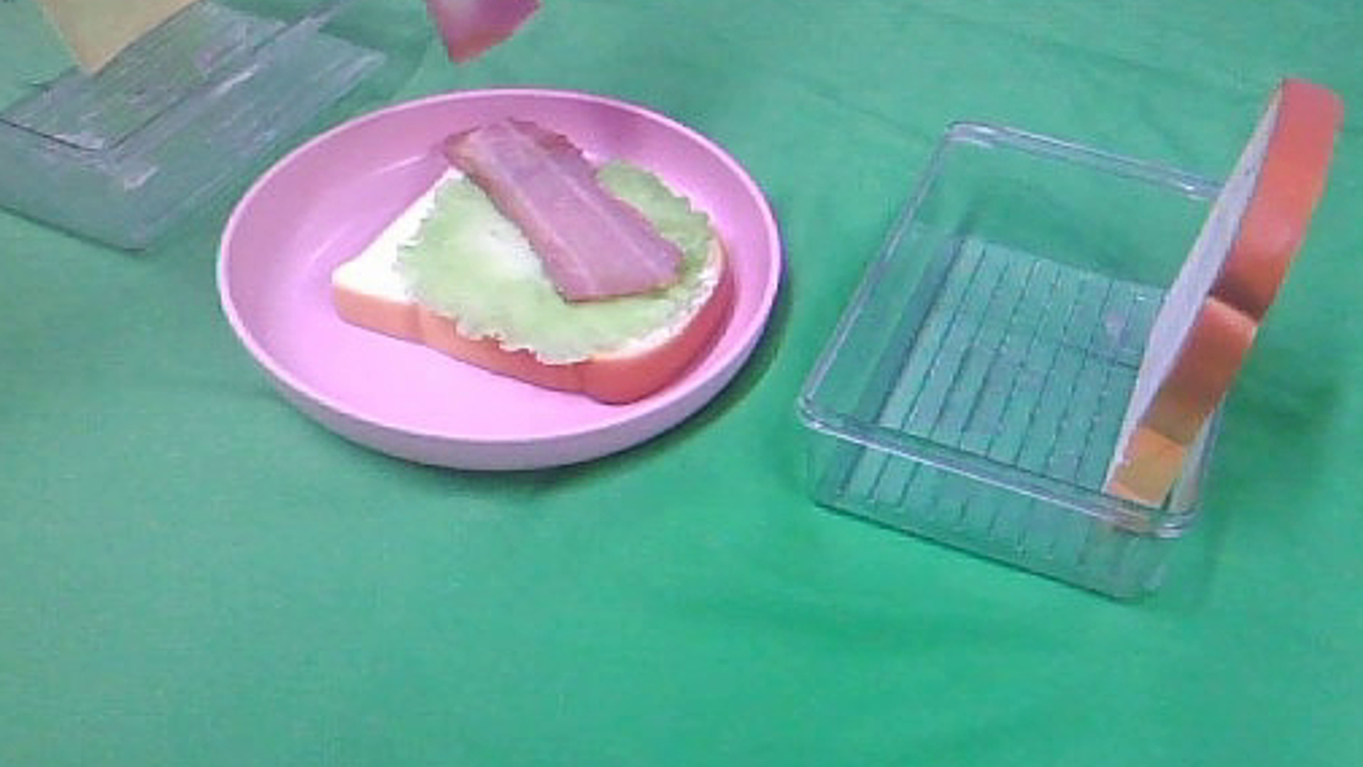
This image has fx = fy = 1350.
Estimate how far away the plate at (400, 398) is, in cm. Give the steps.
Actual size: about 20.2 cm
Edge pixels: (219, 279), (778, 279)
Size in pixels = 778 - 219 = 559 px
Distance from the camera = focal length * actual size / size in pixels = 1350 * 20.2 / 559 = 48.8 cm
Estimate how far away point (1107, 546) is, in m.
0.437
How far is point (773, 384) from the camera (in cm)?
50.9
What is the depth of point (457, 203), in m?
0.517
